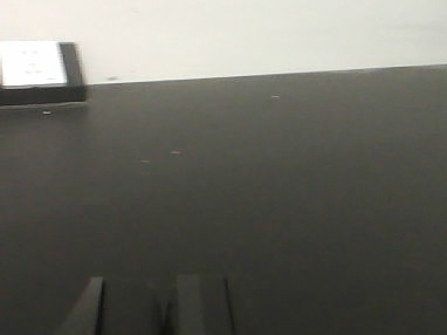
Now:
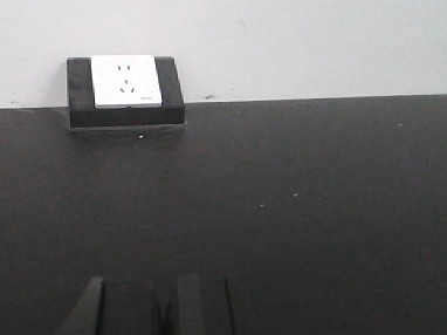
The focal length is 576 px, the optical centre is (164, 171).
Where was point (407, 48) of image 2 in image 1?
[284, 31]
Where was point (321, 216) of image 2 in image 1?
[196, 166]
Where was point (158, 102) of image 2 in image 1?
[63, 82]
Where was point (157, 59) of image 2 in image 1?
[61, 44]
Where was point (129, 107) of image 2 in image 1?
[35, 87]
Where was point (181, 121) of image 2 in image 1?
[86, 99]
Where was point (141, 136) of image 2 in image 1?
[48, 113]
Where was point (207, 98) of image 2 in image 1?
[110, 80]
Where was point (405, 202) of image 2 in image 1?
[267, 153]
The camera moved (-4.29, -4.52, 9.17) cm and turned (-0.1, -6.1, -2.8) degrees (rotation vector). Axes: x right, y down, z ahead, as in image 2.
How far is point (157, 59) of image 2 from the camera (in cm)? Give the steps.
Same point in image 1: (61, 44)
Lens distortion: small
Without the rotation = (61, 44) rotated by (0.1, 6.1, 2.8) degrees = (130, 41)
Shift in x = 130 - 157 = -27 px
Pixels from centre = 130 - 164 = -34 px
Depth = (focal length × move right - pixels from centre × move ahead) / shift = (576 × (-4.29) - (-34) × 9.17) / (-27) = (-2471.04 - (-311.78)) / (-27) = -2159.26 / (-27) = 80.0 cm
